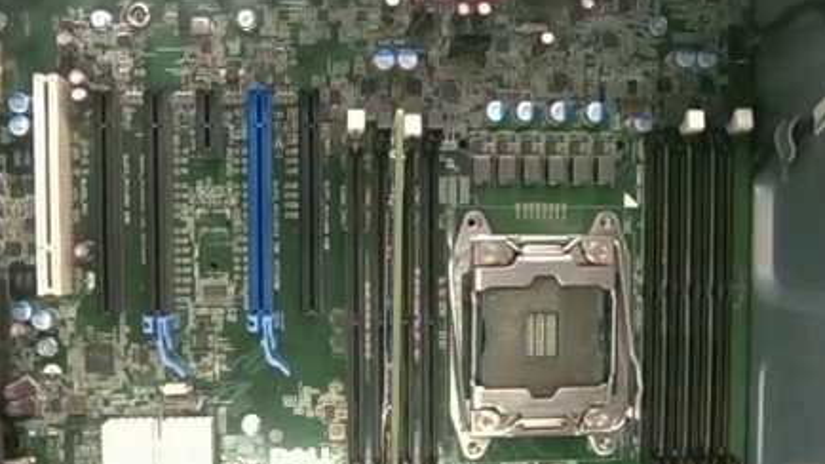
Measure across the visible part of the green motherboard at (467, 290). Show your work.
Real size ≈ 30.3 cm
Opposite edges: (18, 305), (745, 281)
Apparent size = √((745 − 18)² + (305 − 281)²) = 727 px
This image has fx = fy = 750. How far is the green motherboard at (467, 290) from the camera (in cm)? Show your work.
Depth = focal length × real size ÷ apparent size = 750 × 30.3 ÷ 727 = 31.3 cm
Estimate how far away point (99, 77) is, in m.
0.303
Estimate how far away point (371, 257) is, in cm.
31.0
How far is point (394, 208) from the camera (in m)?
0.305
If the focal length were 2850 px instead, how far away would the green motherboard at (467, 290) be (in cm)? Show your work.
Depth = focal length × real size ÷ apparent size = 2850 × 30.3 ÷ 727 = 118.8 cm
